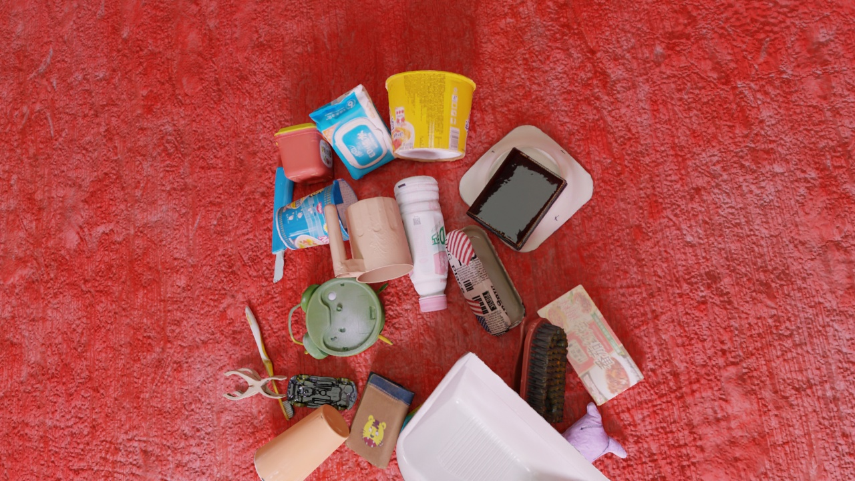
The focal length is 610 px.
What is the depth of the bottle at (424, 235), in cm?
90.9
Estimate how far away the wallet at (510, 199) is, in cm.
88.3
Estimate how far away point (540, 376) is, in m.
0.803
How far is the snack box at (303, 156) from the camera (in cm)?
96.6
